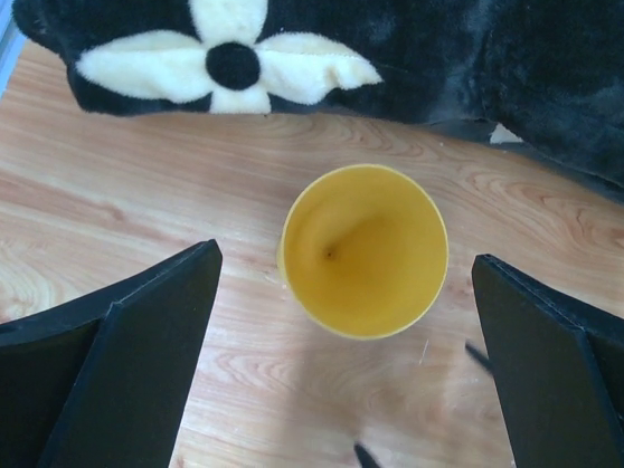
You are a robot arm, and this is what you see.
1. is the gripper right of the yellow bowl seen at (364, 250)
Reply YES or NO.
NO
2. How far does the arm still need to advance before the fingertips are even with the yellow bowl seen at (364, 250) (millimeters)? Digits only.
87
